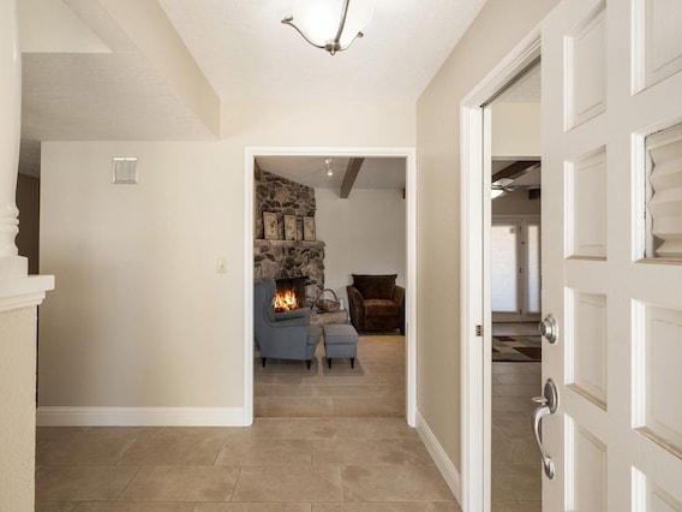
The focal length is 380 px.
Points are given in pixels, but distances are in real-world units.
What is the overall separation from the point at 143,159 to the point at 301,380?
8.36 feet

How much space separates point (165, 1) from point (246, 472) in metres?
2.52

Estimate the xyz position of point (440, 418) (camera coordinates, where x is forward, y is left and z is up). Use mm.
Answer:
(2328, -611, -1004)

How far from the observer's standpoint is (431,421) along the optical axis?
98.1 inches

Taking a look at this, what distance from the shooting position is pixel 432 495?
80.9 inches

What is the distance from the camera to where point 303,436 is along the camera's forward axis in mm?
2692

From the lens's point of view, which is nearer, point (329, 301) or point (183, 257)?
point (183, 257)

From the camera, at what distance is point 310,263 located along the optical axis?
6.77 metres

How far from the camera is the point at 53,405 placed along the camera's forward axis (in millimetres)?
2814

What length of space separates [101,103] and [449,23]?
1954 mm

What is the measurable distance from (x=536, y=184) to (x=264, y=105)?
4978 millimetres

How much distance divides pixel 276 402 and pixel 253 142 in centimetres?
222

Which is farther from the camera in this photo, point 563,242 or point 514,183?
point 514,183

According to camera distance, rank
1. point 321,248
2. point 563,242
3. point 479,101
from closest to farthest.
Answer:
point 563,242 → point 479,101 → point 321,248

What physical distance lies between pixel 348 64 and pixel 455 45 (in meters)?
0.62

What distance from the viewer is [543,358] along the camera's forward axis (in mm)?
1093

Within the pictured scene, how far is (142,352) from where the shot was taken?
9.27 ft

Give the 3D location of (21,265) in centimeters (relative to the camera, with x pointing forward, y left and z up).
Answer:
(97, 83, -2)

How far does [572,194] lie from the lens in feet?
3.11

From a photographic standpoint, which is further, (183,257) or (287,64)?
(183,257)

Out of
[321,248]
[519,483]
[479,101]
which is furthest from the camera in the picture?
[321,248]

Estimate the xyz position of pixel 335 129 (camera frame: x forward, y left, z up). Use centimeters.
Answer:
(287, 4, 97)

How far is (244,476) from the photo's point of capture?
7.27ft
